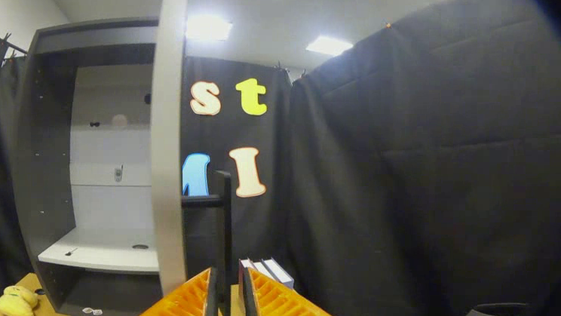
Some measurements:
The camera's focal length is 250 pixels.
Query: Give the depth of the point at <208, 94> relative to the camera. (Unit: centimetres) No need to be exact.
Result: 147 centimetres
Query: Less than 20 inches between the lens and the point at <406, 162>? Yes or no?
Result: No
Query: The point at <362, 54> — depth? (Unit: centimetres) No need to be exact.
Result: 110 centimetres
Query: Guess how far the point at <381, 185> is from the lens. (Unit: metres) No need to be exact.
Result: 0.97 metres
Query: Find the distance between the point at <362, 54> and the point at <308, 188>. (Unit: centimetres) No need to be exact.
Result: 88 centimetres
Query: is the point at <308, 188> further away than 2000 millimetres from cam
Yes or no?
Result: No
